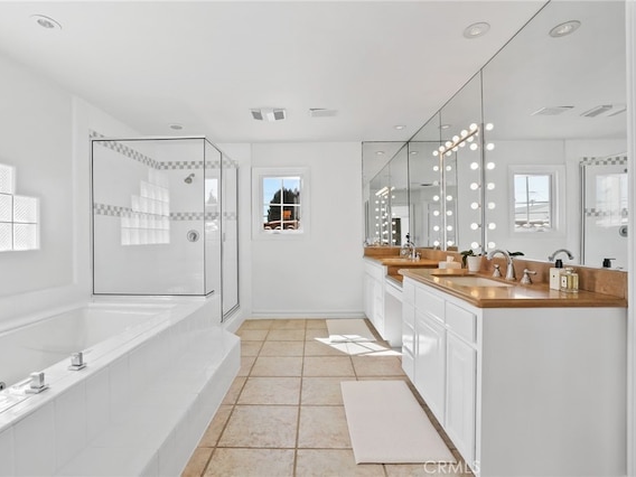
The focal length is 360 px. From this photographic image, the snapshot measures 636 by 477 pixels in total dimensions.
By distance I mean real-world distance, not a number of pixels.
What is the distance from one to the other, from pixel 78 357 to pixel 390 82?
2869 millimetres

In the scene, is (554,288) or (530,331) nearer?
(530,331)

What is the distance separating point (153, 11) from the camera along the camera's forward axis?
198 centimetres

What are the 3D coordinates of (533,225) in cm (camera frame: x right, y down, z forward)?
(130, -8, 221)

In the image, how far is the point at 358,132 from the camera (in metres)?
4.45

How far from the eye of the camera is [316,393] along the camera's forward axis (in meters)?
2.59

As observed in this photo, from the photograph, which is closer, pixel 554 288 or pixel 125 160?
pixel 554 288

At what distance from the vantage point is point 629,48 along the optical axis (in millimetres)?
1556

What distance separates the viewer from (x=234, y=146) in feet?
16.0

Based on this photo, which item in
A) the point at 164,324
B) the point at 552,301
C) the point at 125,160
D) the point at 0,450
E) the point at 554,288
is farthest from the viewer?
the point at 125,160

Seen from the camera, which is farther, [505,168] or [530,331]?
[505,168]

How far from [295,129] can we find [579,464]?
12.4 ft

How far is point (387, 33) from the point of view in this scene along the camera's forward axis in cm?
227

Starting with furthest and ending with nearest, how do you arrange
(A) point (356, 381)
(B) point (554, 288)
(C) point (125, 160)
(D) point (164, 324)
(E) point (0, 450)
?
(C) point (125, 160)
(A) point (356, 381)
(D) point (164, 324)
(B) point (554, 288)
(E) point (0, 450)

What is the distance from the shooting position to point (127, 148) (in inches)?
144

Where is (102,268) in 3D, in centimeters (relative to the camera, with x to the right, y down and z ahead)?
(-212, 29, 340)

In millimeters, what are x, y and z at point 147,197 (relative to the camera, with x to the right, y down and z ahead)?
(-2021, -484, 4120)

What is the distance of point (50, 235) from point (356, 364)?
9.25ft

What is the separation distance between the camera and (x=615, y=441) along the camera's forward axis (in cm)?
157

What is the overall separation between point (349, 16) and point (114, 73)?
1865 millimetres

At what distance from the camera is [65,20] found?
204 centimetres

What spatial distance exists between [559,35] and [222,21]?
1885mm

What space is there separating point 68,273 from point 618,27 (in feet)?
13.1
